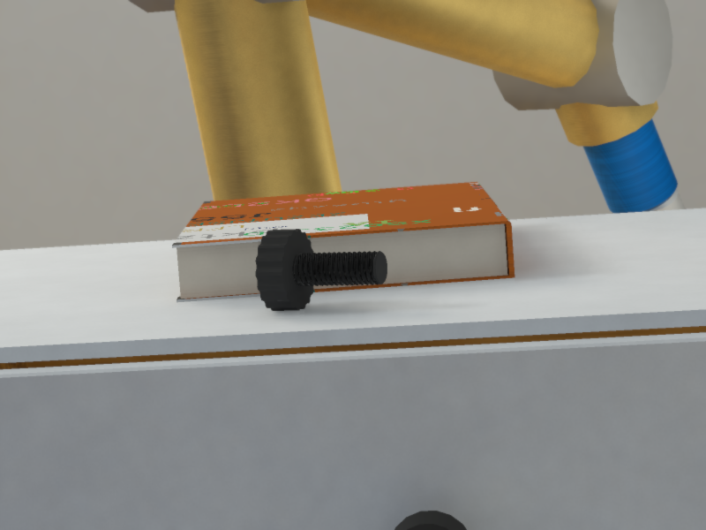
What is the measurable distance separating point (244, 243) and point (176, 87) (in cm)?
398.8

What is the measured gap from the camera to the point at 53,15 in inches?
188.92

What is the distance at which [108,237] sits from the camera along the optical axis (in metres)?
4.834

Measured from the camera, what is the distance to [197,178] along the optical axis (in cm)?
475.5

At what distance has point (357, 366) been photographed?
67.9 centimetres

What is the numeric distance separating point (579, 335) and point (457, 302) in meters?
0.267

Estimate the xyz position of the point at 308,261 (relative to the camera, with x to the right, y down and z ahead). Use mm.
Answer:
(-16, -1, 735)

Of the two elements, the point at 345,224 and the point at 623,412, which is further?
the point at 345,224

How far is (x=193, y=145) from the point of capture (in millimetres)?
4746

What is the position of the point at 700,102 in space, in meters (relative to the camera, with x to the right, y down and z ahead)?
(0.731, -0.343, 4.420)

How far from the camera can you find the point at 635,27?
159.5 cm

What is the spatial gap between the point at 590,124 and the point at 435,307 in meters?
0.927

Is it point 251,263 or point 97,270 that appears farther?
point 97,270

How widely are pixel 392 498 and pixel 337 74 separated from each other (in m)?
3.979

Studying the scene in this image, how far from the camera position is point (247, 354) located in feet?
3.314

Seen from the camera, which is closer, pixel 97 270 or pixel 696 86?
pixel 97 270

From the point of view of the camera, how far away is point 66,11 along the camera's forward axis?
188.52 inches
